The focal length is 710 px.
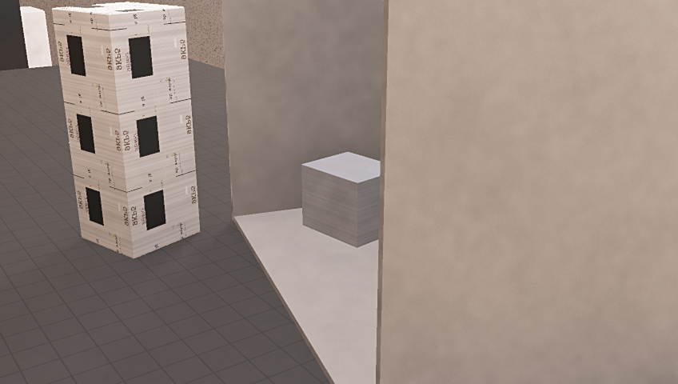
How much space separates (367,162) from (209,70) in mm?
883

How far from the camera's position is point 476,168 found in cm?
32.6

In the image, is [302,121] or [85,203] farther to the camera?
[302,121]

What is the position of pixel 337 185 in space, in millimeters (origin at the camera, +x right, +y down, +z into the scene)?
(-1, -6, 603)

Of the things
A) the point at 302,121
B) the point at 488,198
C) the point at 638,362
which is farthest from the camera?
the point at 302,121

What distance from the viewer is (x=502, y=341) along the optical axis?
0.365 metres

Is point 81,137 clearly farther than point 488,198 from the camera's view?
Yes

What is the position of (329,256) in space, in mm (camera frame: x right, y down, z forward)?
(-8, 53, 588)

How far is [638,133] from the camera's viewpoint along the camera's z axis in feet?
1.155

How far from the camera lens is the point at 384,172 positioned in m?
0.311

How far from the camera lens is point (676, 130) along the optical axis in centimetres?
36.0

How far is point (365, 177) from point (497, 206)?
0.268m

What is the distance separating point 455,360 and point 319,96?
14.12 inches

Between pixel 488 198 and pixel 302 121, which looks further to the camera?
pixel 302 121

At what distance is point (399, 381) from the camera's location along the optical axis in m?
0.350

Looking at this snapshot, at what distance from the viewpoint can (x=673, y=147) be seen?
0.363m

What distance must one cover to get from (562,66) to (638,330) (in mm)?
165

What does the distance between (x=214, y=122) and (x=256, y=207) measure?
388 mm

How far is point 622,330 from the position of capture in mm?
393

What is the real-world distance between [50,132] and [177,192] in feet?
1.487

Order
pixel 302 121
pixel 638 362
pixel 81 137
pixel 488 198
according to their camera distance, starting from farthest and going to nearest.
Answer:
pixel 302 121 → pixel 81 137 → pixel 638 362 → pixel 488 198

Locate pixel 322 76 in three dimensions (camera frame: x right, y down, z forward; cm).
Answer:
(-1.5, -10.6, 65.8)

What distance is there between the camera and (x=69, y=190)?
75.8 cm
